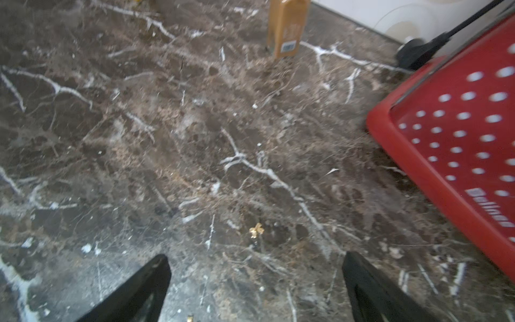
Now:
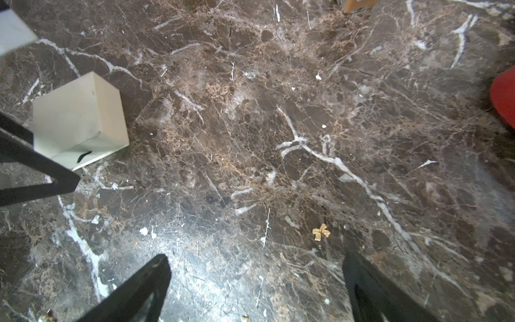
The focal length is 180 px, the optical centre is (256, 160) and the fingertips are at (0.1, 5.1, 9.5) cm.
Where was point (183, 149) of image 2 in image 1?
[132, 166]
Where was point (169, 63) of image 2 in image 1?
[121, 88]
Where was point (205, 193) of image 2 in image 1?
[154, 205]
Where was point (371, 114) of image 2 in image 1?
[293, 135]
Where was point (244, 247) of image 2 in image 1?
[190, 251]
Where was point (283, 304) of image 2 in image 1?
[225, 298]
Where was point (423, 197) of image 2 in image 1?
[330, 195]
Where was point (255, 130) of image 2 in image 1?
[202, 147]
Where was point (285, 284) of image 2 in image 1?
[227, 279]
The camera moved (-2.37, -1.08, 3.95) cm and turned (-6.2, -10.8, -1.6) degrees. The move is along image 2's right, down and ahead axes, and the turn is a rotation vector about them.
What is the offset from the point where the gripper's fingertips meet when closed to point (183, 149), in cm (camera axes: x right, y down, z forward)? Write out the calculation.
Same point in image 1: (132, 166)
Lens distortion: small
With the camera's turn undone = (132, 166) rotated by (6.2, 10.8, 1.6) degrees = (177, 144)
Disparity in x = 177 - 183 = -6 px, too small to triangulate
Estimated depth ≈ 21.2 cm
Right of the camera = (x - centre x) · depth / focal length = (183 - 256) · 21.2 / 180 = -8.6 cm
Down from the camera = (y - centre y) · depth / focal length = (149 - 160) · 21.2 / 180 = -1.3 cm
Offset = (right, down, depth) - fingertips = (-8.6, -1.3, 21.2) - (0.1, 5.1, 9.5) = (-8.7, -6.4, 11.7) cm
Would the fingertips close on that exact spot? no
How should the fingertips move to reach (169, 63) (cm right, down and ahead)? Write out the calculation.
Same point in image 1: (121, 88)
Lens distortion: small
With the camera's turn undone = (121, 88) rotated by (6.2, 10.8, 1.6) degrees = (165, 71)
Disparity in y = 71 - 63 = 8 px, too small to triangulate
Estimated depth ≈ 24.2 cm
Right of the camera ≈ -11.8 cm
Down from the camera ≈ -12.1 cm
Offset = (right, down, depth) - fingertips = (-11.8, -12.1, 24.2) - (0.1, 5.1, 9.5) = (-11.9, -17.2, 14.7) cm
Would the fingertips close on that exact spot? no
